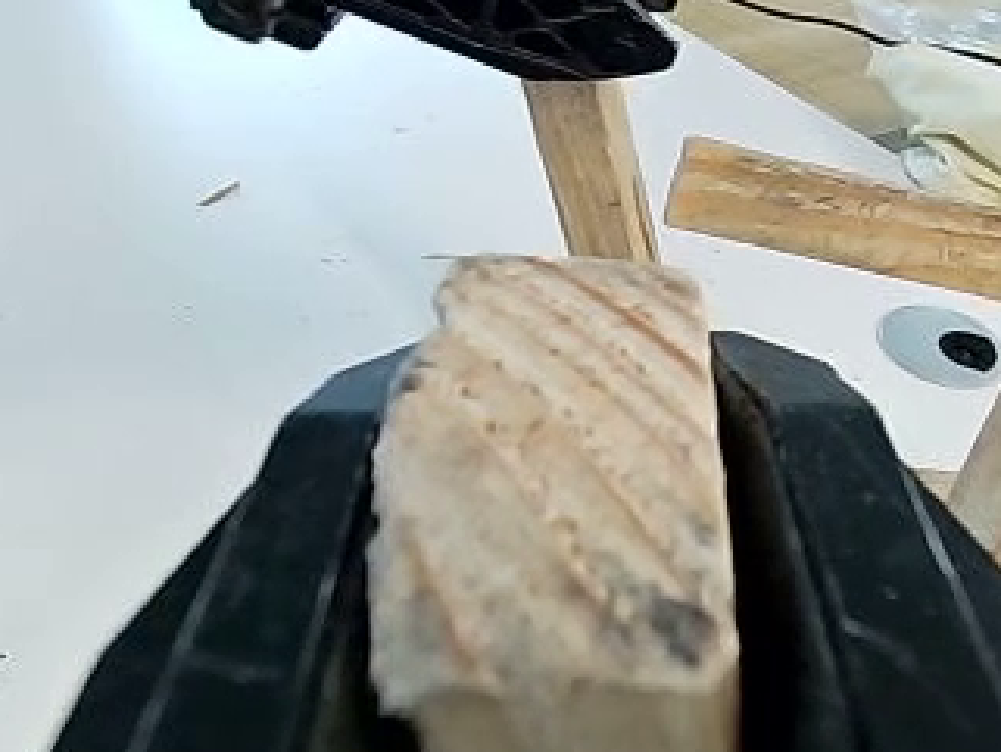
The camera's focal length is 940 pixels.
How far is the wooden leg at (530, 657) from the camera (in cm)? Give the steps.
Physical size ≈ 2.3 cm
Edges: (372, 665), (737, 647)
Apparent size = √((737 − 372)² + (665 − 647)²) = 365 px
Depth = focal length × physical size / apparent size = 940 × 2.3 / 365 = 5.9 cm
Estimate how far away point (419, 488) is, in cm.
6.6
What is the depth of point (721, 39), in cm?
71.8
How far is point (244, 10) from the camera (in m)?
0.202
